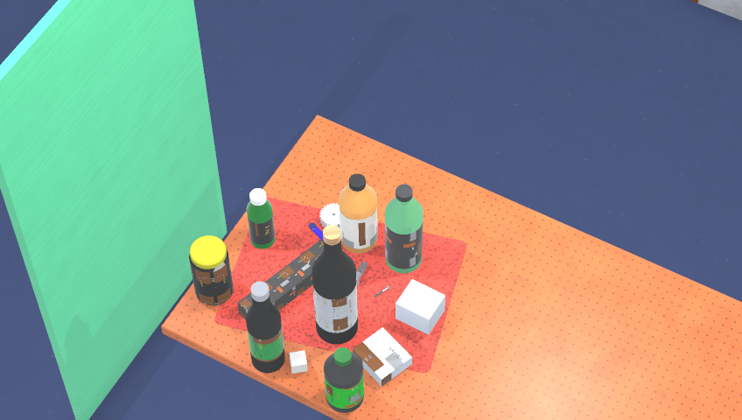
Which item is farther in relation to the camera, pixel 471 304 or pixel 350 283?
pixel 471 304

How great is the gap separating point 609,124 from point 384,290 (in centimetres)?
120.2

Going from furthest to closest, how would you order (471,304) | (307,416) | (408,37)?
1. (408,37)
2. (307,416)
3. (471,304)

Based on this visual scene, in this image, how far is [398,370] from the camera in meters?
2.991

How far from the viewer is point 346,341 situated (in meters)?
3.039

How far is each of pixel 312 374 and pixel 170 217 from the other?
0.738 metres

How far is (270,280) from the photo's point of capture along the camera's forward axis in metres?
3.072

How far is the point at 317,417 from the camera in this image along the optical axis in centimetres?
365.7

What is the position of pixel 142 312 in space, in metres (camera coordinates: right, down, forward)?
(-0.497, 0.223, 3.684)

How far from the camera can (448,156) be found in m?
4.057

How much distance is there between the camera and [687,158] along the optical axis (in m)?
4.044

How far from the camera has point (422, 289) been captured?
9.980 feet

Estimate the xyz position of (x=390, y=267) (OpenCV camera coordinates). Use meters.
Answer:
(0.036, 0.106, 3.127)

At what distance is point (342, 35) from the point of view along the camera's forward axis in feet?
14.042

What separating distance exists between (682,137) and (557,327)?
46.06 inches

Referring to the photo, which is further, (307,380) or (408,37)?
(408,37)

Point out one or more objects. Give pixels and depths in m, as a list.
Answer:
- box [382, 356]: 2.993 m

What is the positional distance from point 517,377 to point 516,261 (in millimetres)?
246
